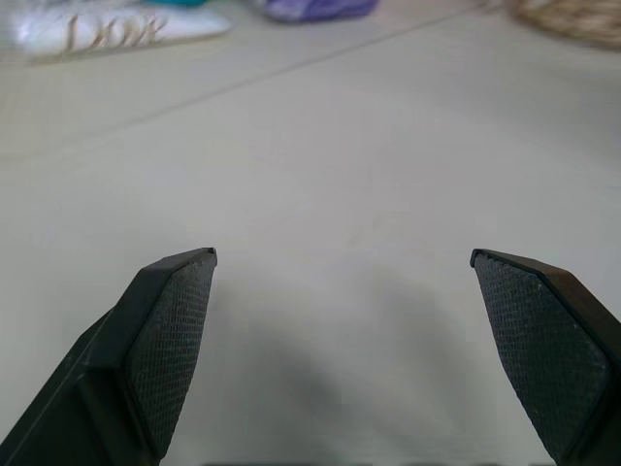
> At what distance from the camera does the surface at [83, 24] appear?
About 11.2 inches.
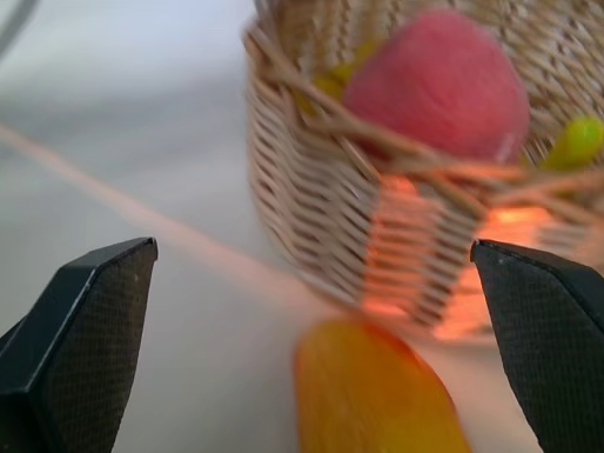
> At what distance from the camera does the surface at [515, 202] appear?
About 5.2 inches.
